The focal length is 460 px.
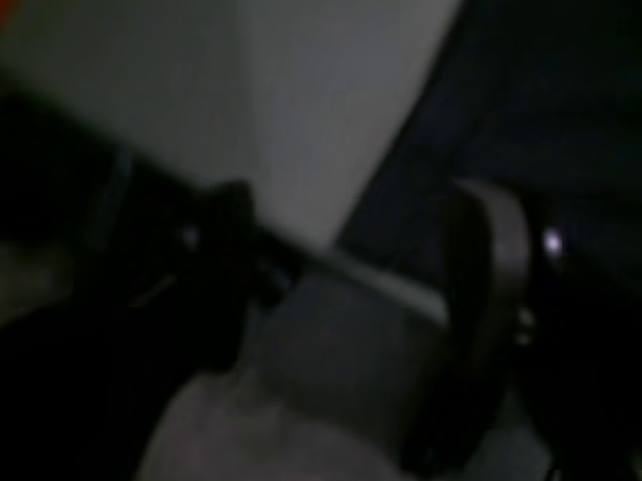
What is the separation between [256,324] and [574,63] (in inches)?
35.33

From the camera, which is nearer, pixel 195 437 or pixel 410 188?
pixel 410 188

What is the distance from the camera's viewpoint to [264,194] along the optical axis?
194mm

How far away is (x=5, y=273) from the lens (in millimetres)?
1022

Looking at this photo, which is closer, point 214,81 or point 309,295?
point 214,81

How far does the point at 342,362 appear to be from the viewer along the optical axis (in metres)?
0.985

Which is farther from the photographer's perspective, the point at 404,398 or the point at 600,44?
the point at 404,398

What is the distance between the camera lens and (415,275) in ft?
0.623

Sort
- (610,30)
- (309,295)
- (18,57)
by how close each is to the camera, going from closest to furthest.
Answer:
(610,30), (18,57), (309,295)

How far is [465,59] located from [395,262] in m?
0.084

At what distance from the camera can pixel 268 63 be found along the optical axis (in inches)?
7.19

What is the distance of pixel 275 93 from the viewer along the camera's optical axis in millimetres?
185

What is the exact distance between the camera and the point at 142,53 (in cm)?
18.9

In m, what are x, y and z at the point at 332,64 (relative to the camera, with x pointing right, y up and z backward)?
(0.005, 0.069, -0.179)

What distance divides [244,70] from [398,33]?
0.202 feet

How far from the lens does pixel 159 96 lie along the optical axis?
19.2 cm

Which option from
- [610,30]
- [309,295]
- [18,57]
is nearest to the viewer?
[610,30]

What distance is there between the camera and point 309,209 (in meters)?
0.193

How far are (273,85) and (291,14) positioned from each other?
0.089ft

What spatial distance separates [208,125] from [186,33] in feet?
0.118

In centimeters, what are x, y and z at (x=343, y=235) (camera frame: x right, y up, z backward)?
(1.0, 0.2, -19.2)

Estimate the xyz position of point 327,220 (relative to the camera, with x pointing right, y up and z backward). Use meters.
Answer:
(0.003, 0.008, -0.192)

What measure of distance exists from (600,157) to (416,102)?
75 mm
